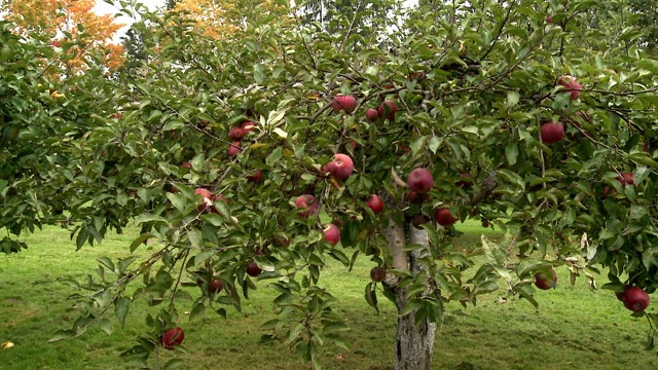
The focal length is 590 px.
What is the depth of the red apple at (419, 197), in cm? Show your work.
Edges: (407, 196), (428, 198)
Actual span ~ 9.2 cm
Span in the image = sqrt((428 - 407)**2 + (198 - 196)**2) = 21 px
Depth = focal length * actual span / span in the image = 590 * 9.2 / 21 = 258.5 cm
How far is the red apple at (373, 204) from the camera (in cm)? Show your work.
Edges: (368, 196), (382, 210)
Actual span ~ 8.4 cm
Span in the image = sqrt((382 - 368)**2 + (210 - 196)**2) = 20 px
Depth = focal length * actual span / span in the image = 590 * 8.4 / 20 = 247.8 cm
